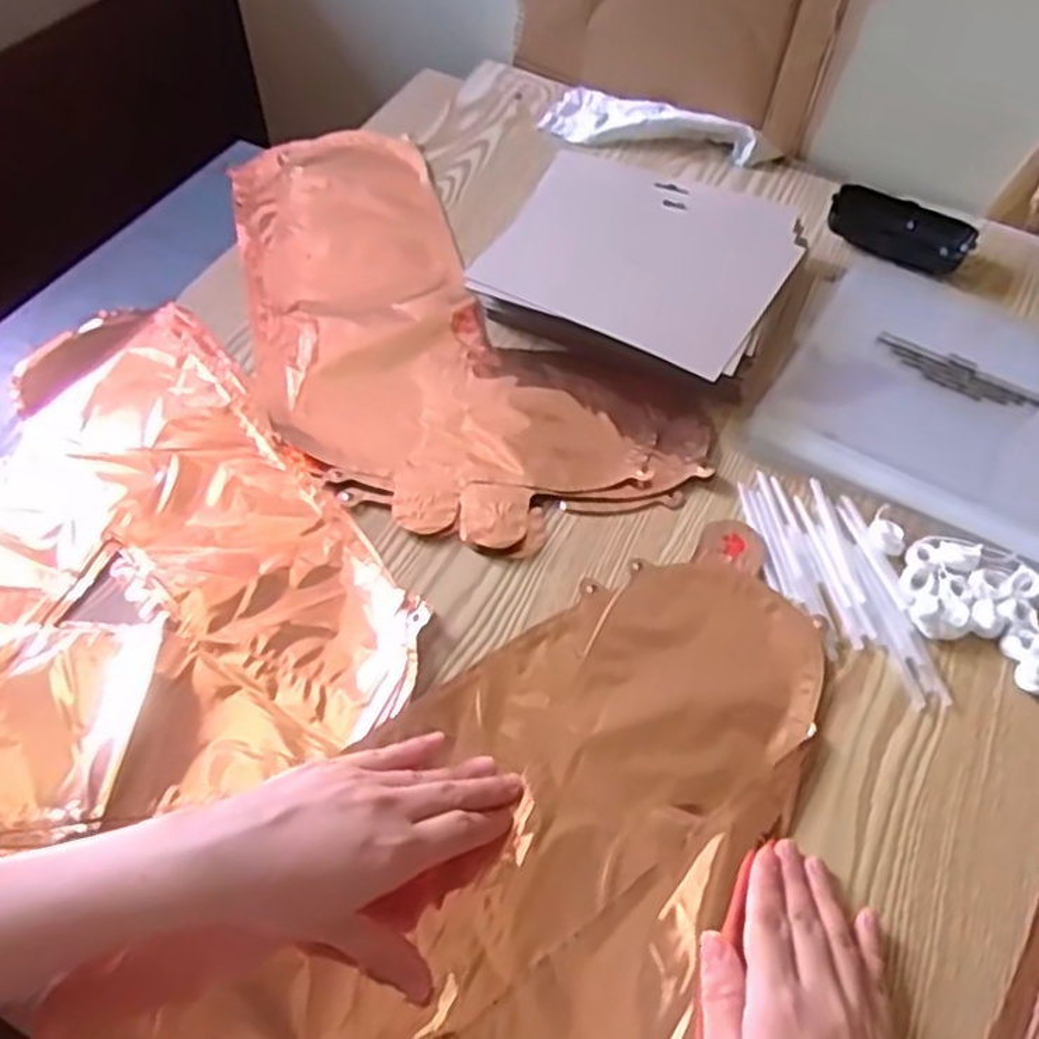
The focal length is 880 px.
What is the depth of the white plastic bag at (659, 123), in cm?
76.3
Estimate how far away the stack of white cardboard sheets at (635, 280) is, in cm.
63.5
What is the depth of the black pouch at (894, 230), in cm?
68.6
